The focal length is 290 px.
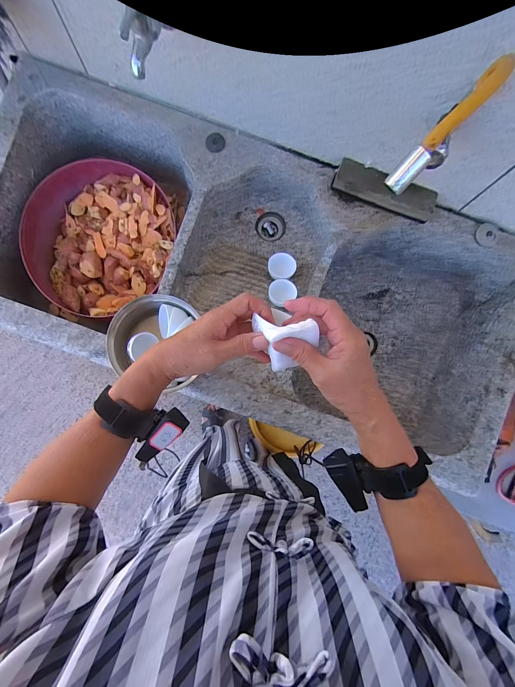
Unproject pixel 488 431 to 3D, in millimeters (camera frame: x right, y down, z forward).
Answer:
(460, 188, 587)

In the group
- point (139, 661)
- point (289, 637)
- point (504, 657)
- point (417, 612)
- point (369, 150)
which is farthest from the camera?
point (369, 150)

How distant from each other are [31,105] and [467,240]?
37.04 inches

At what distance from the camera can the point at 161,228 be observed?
0.707m

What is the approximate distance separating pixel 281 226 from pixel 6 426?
147.8 cm

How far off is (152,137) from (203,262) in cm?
28.2

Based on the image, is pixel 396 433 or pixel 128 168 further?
pixel 128 168

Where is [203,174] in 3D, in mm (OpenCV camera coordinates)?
(-114, -328, 642)

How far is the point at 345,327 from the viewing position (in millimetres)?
290

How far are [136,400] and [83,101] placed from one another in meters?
0.698

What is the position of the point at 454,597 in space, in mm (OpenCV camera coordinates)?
(175, 230, 237)

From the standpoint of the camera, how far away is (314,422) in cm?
57.3

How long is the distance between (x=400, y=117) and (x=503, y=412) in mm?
572

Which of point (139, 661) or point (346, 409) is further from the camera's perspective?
point (346, 409)

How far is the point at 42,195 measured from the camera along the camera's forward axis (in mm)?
684

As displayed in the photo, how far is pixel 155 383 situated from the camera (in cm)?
31.1

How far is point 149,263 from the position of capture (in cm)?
71.8

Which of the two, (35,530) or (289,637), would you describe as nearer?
(289,637)

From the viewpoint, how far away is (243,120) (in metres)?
0.642

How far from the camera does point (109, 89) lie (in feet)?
2.138

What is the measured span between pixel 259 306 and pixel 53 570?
0.962ft

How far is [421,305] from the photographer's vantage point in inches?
32.85

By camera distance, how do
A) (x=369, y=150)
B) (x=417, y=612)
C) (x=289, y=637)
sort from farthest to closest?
(x=369, y=150), (x=417, y=612), (x=289, y=637)
